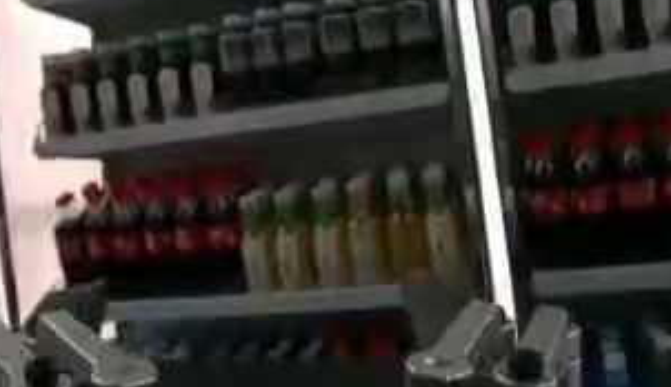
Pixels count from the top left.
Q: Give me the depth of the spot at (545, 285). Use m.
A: 1.32 meters
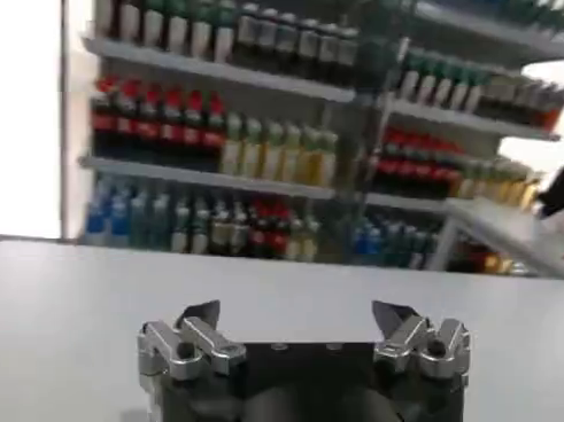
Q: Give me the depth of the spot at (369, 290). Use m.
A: 0.60 meters
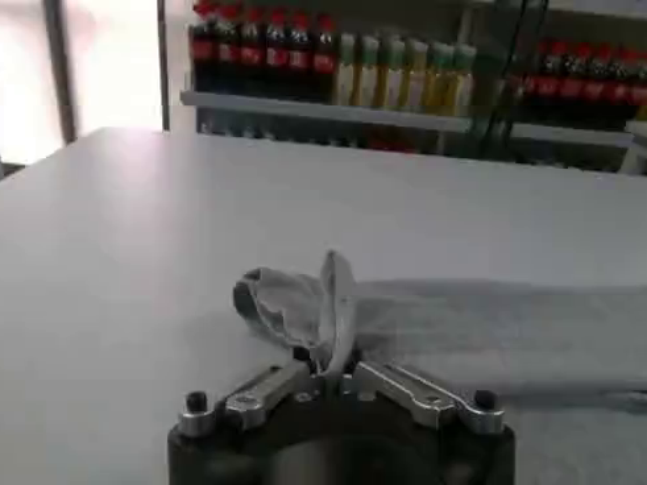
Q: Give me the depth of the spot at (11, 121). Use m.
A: 1.89 meters
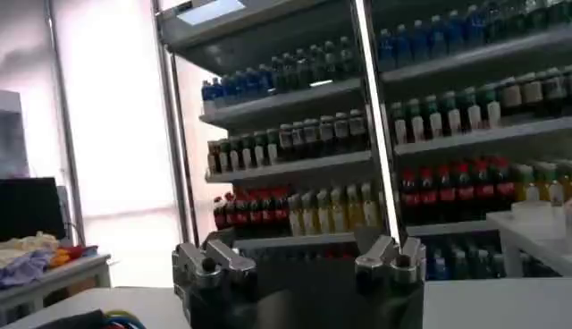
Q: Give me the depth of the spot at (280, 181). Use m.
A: 1.82 meters
